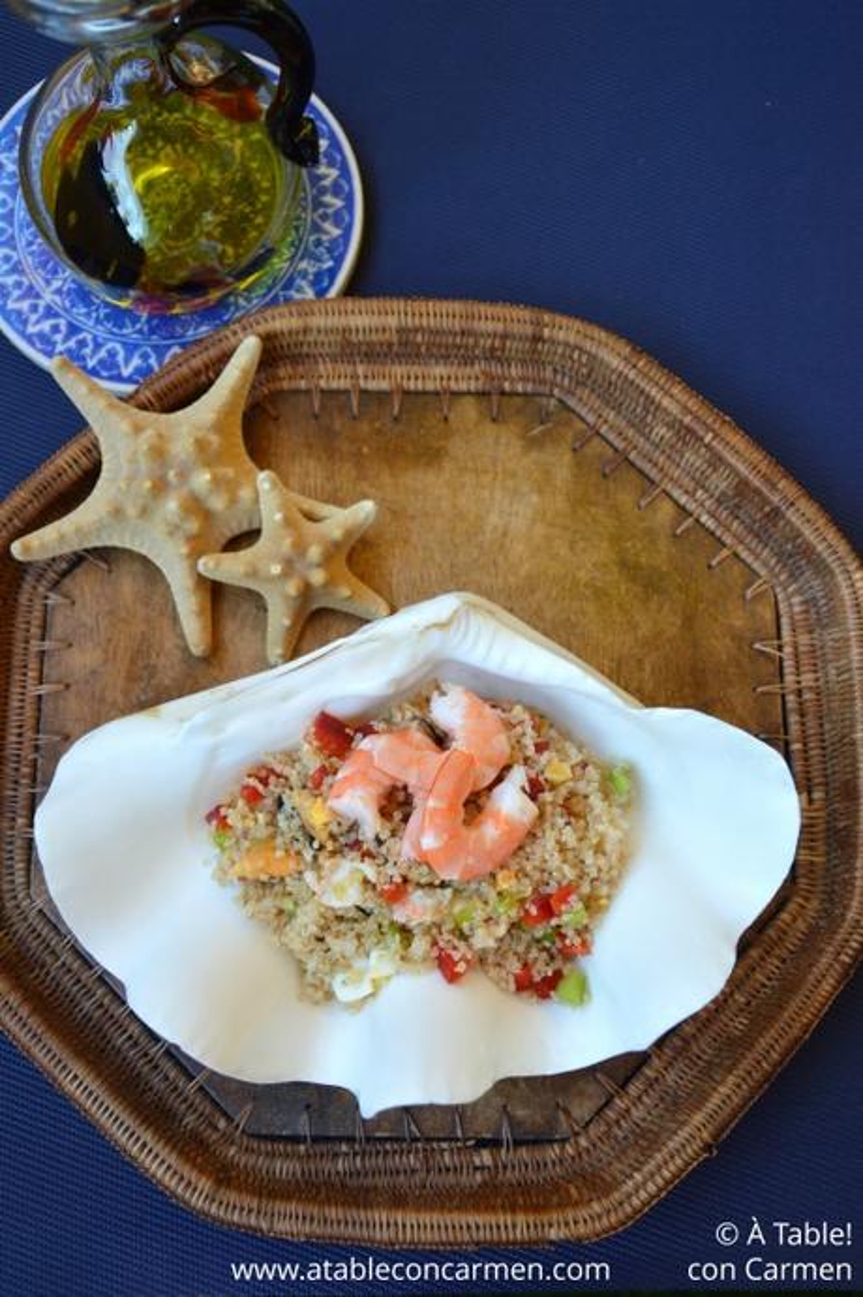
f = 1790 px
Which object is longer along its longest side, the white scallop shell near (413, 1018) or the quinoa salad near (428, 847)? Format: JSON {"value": "white scallop shell"}
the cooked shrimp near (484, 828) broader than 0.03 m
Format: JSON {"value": true}
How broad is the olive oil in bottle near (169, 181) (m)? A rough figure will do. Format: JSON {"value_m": 0.09}
